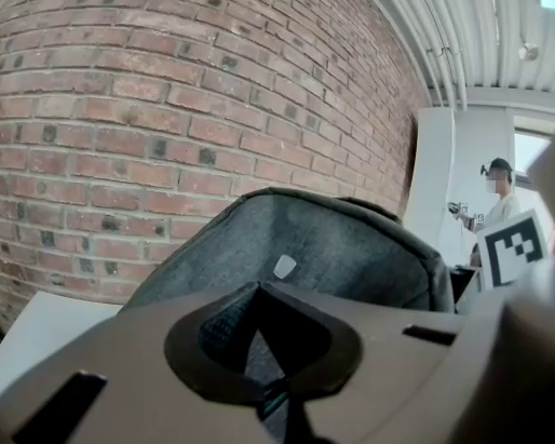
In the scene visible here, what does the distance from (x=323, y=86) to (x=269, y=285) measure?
1.965ft

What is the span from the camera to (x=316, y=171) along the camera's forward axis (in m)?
0.516

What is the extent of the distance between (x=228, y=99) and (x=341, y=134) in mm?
423

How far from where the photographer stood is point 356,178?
2.175ft

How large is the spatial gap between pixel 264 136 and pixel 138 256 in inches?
16.82

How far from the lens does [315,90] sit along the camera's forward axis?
1.363 feet

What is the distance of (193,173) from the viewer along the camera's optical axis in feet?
1.037

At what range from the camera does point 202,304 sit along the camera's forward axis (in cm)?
7.2

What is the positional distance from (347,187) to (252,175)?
42.7cm

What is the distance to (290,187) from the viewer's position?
478 mm

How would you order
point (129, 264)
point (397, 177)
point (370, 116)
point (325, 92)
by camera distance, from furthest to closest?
point (397, 177)
point (370, 116)
point (325, 92)
point (129, 264)

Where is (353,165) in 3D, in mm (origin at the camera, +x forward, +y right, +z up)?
(626, 318, 224)

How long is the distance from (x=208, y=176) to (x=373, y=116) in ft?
2.550

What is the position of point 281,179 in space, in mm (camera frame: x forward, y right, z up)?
(450, 12, 118)

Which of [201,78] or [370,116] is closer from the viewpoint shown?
[201,78]

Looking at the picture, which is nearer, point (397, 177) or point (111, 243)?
point (111, 243)

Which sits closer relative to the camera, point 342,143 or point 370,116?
point 342,143

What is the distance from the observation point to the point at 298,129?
0.426m

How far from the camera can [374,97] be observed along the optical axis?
0.599 meters

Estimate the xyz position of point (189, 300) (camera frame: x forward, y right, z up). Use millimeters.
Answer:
(74, -44, -42)

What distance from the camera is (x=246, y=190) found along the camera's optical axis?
1.317 feet

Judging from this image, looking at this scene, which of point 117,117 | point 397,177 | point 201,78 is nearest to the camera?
point 117,117

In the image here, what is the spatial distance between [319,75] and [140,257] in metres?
0.734
